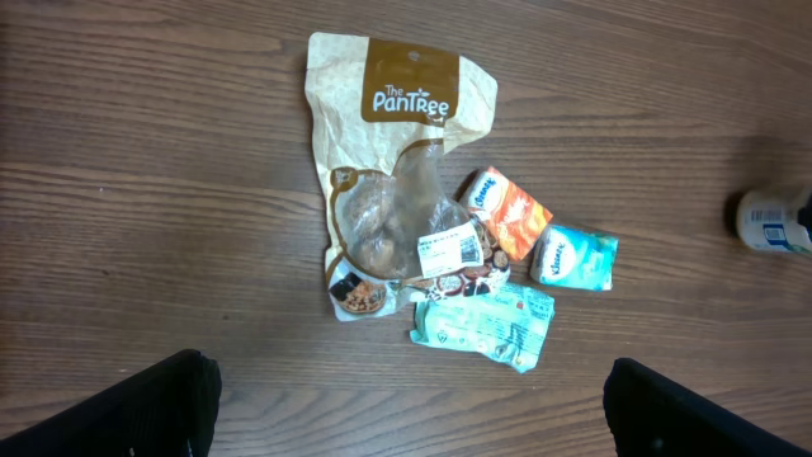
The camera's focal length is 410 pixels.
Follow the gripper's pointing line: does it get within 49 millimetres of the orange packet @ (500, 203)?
Nope
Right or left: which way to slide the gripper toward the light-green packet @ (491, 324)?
right
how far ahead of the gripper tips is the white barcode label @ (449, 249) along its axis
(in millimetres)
200
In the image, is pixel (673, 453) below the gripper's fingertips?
Yep
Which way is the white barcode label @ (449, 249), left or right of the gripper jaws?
right
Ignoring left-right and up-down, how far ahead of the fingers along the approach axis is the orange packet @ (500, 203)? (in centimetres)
25.1
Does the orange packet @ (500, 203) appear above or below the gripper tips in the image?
Above
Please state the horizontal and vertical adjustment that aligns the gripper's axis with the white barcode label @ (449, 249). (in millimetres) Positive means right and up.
[32, -77]
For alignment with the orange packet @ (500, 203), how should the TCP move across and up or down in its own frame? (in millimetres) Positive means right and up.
[78, -61]
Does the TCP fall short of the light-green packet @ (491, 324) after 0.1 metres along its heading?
Yep
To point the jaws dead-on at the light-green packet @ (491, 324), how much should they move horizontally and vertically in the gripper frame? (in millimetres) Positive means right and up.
[71, -151]
